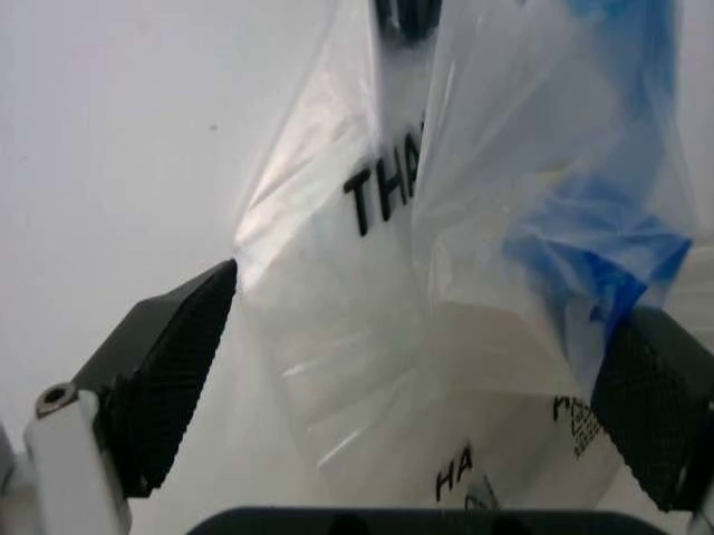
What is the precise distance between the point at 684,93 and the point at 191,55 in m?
0.354

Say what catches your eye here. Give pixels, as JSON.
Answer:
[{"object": "bag", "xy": [446, 312]}]

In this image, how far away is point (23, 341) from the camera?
18.4cm

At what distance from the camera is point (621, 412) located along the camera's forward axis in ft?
0.290

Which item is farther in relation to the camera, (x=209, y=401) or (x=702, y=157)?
(x=702, y=157)

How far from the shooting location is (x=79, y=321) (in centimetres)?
19.0

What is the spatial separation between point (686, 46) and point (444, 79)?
0.694ft

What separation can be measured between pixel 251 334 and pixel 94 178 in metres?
0.101

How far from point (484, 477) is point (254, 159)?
21.5 centimetres

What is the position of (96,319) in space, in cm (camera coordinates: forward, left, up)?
(19.1, 13.8, -2.0)

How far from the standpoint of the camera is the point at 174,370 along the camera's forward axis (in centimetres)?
8.5

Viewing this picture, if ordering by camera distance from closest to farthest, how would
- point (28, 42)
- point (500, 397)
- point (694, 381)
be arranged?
point (694, 381) → point (28, 42) → point (500, 397)

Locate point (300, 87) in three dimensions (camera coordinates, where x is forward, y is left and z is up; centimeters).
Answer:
(20.1, 3.0, 7.6)

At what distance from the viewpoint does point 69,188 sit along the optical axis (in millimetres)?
181

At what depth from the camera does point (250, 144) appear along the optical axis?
20.0cm

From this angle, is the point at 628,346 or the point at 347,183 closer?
the point at 628,346

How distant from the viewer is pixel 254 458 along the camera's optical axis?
224mm

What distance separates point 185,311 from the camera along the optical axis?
0.091 m
